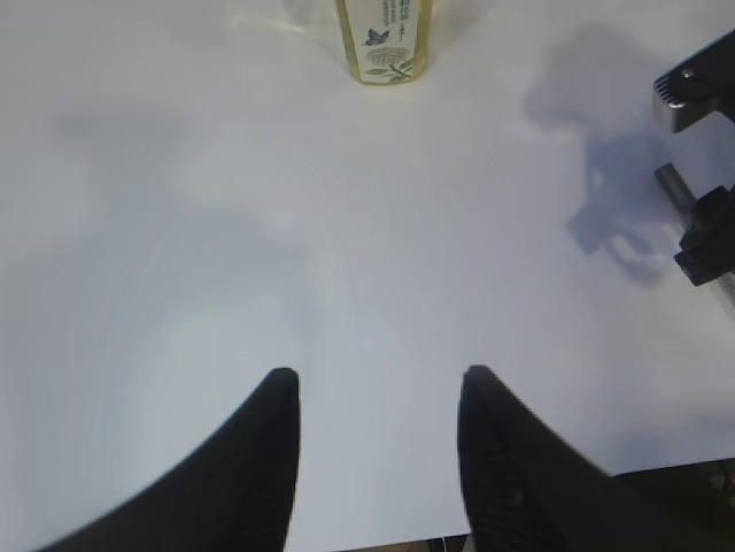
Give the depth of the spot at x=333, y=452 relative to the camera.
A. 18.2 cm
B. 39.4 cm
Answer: B.
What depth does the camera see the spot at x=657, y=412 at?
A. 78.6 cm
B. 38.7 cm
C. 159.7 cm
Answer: B.
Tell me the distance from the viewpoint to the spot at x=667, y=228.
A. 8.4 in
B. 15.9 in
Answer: B.
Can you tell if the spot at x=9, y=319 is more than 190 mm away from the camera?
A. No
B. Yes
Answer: B.
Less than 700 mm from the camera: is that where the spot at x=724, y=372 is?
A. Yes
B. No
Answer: A.
